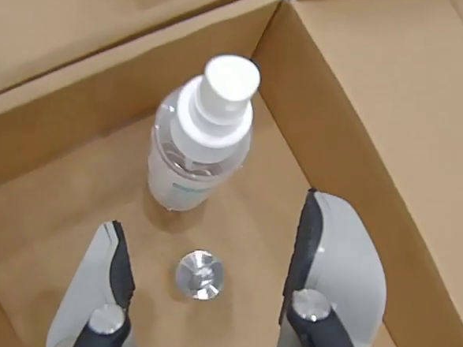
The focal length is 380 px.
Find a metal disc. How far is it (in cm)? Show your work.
Location: (201, 277)
Endpoints: (200, 250), (200, 300)
Span in the image = 300 - 250 = 50 px
Real span ≈ 3.1 cm
Depth = focal length * real span / span in the image = 380 * 3.1 / 50 = 23.6 cm
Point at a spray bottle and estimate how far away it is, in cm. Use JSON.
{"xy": [201, 137], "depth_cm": 12.6}
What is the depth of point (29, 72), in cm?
16.8
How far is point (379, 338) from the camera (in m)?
0.256
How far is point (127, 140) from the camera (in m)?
0.237
